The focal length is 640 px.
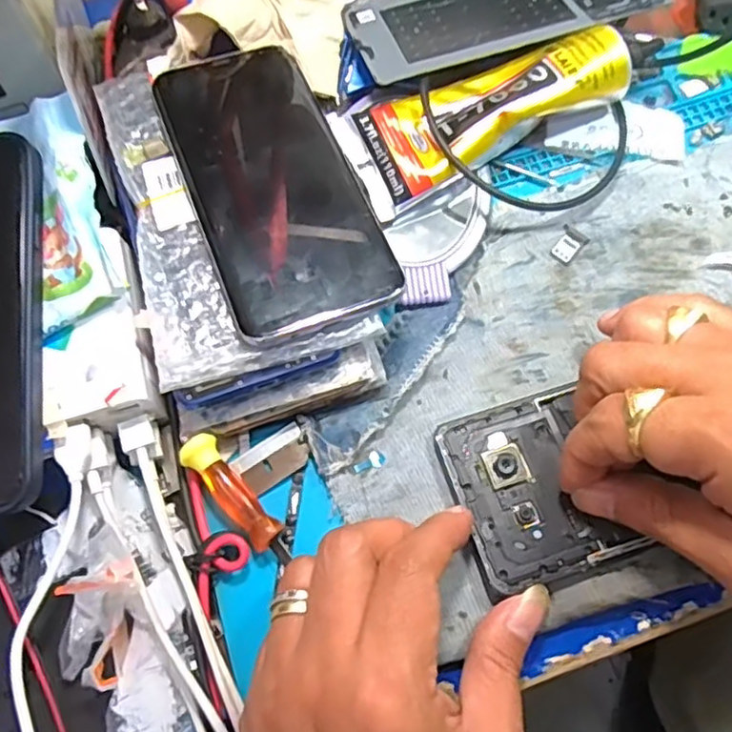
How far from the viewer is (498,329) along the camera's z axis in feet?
0.984

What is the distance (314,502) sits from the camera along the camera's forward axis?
273 millimetres

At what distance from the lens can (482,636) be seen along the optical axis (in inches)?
9.50

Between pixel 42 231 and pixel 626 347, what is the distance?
9.59 inches

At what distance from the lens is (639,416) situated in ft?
0.697

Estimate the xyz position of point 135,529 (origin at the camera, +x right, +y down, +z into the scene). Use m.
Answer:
(-0.099, 0.070, 0.274)

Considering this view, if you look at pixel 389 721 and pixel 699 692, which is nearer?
pixel 389 721

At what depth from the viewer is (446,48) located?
0.324 metres

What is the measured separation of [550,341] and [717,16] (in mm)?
205

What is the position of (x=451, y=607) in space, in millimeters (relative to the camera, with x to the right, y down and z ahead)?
(34, 97, 256)

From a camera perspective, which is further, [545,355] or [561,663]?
[545,355]

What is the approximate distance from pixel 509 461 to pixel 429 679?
9.7 cm

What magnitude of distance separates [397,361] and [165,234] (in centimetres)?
11.8

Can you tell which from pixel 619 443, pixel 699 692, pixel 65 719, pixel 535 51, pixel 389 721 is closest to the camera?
pixel 389 721

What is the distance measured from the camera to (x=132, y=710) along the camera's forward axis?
250 mm

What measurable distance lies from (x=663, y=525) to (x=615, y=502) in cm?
2.0

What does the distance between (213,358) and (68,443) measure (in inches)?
2.70

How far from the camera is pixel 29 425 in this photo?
0.817ft

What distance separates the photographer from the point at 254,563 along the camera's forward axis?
26.6 centimetres

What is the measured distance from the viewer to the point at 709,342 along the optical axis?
22.5cm

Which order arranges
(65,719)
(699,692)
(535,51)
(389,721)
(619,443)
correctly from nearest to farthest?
1. (389,721)
2. (619,443)
3. (65,719)
4. (535,51)
5. (699,692)

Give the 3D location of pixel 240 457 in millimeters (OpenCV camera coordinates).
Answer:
(-55, 40, 281)

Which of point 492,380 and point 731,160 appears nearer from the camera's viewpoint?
point 492,380
